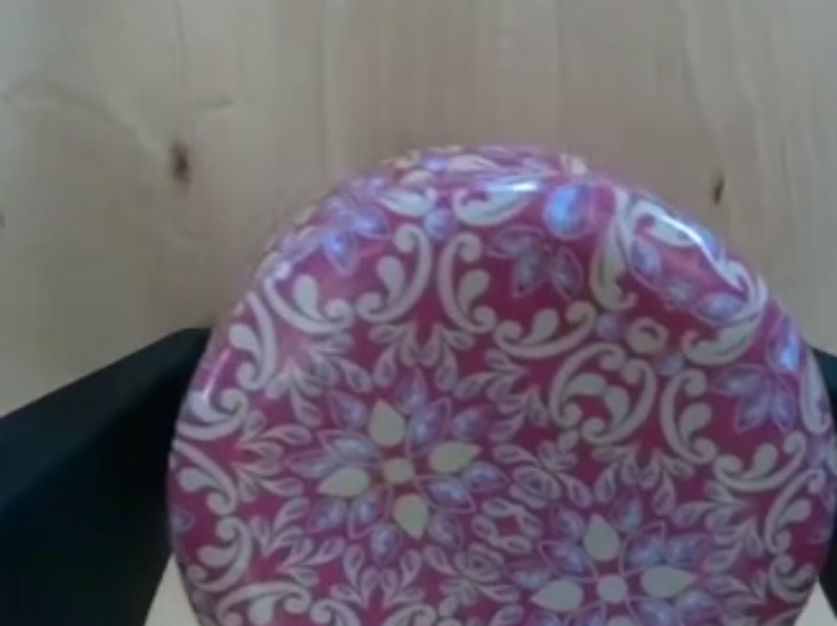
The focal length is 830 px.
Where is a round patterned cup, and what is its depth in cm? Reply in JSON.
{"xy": [507, 449], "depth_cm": 7.1}
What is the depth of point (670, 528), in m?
0.073
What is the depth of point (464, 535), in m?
0.073
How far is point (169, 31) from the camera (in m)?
0.098
